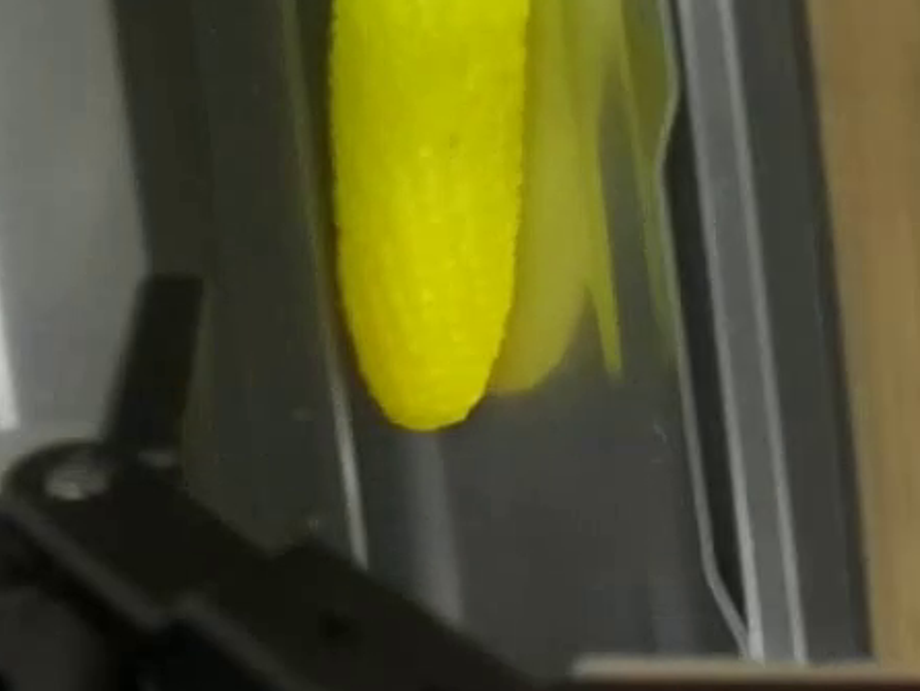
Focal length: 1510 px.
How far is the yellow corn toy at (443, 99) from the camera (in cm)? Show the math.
Real size ≈ 4.6 cm
Edges: (330, 95), (524, 102)
Size in the image = √((524 − 330)² + (102 − 95)²) = 194 px
Distance from the camera = focal length × real size ÷ size in the image = 1510 × 4.6 ÷ 194 = 35.8 cm
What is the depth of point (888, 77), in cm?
36.0
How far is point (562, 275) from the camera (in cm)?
36.2
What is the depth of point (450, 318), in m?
0.364
